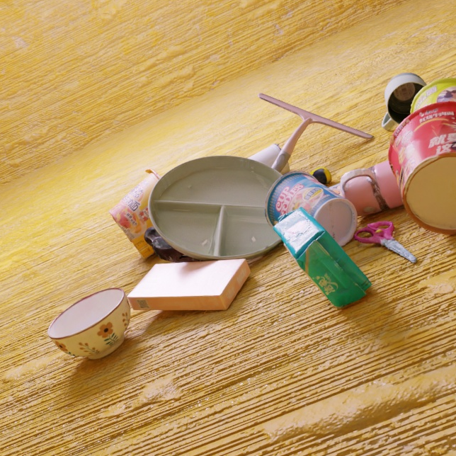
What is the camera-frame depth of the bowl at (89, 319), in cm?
88.1
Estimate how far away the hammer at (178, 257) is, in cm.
105.7
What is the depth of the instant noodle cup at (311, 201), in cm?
89.0
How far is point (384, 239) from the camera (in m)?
0.79
